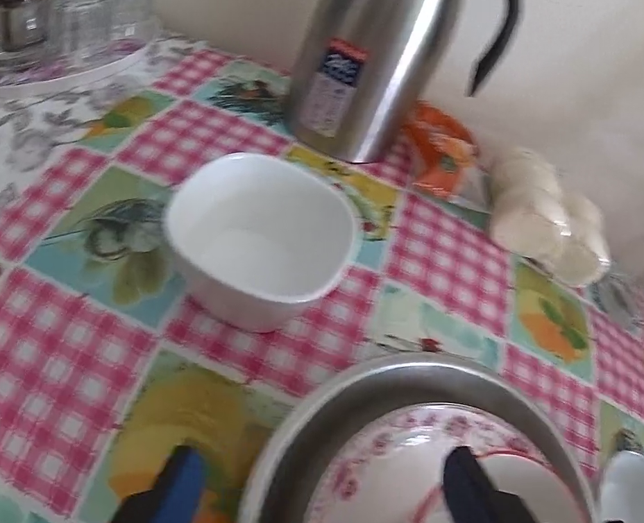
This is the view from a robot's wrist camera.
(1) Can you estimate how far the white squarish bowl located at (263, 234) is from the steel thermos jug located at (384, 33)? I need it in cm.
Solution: roughly 20.0 centimeters
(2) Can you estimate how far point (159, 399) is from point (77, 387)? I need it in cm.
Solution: roughly 5.1 centimeters
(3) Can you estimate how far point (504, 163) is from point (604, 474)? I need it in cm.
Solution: roughly 33.0 centimeters
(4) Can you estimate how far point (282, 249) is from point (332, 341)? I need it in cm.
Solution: roughly 7.9 centimeters
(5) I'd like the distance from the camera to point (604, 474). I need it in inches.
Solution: Its depth is about 8.8 inches.
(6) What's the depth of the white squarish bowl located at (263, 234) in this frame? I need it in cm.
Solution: It's roughly 31.7 centimeters from the lens.
